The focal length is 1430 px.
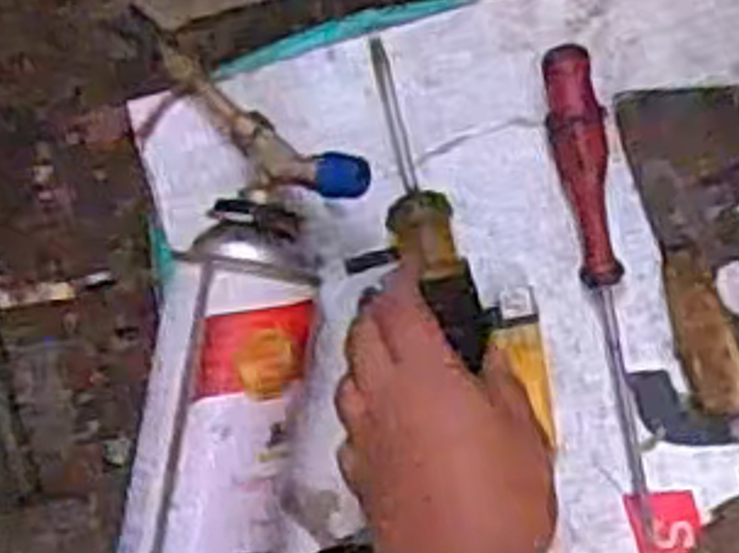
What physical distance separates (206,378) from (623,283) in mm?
195

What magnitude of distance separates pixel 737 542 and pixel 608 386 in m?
0.51

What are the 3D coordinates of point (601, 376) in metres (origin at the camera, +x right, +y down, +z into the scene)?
(0.105, 0.045, 0.651)

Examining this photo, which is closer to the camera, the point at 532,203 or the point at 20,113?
the point at 532,203

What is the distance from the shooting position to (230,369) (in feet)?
1.96

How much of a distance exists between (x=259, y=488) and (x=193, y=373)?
56 mm

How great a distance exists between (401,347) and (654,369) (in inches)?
5.45

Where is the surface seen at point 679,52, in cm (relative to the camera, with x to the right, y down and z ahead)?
(14.1, -10.2, 65.3)

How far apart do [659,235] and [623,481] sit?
0.372ft

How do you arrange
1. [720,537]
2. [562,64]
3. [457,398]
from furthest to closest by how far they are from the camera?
1. [720,537]
2. [562,64]
3. [457,398]

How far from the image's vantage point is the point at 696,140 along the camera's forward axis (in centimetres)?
64.8

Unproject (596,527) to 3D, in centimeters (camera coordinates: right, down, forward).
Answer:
(10.3, 11.5, 65.3)

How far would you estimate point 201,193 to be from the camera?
646 millimetres

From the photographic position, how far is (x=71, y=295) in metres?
1.14

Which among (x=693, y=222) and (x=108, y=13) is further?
(x=108, y=13)

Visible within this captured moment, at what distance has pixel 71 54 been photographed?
1.13m

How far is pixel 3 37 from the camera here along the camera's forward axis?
110.7 cm

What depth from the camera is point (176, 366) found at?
23.52 inches

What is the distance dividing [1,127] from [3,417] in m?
0.23

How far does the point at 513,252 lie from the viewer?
65.3 cm

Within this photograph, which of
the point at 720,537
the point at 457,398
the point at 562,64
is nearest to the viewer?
the point at 457,398

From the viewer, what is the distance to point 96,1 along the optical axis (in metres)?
1.13

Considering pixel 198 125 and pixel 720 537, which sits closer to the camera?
pixel 198 125
